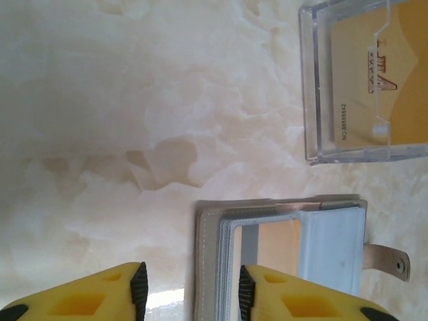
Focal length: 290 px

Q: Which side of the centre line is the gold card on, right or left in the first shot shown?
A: right
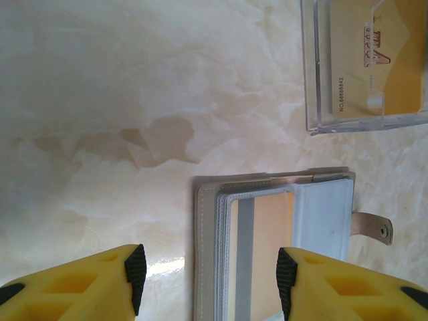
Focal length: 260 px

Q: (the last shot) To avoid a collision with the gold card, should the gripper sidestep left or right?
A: left
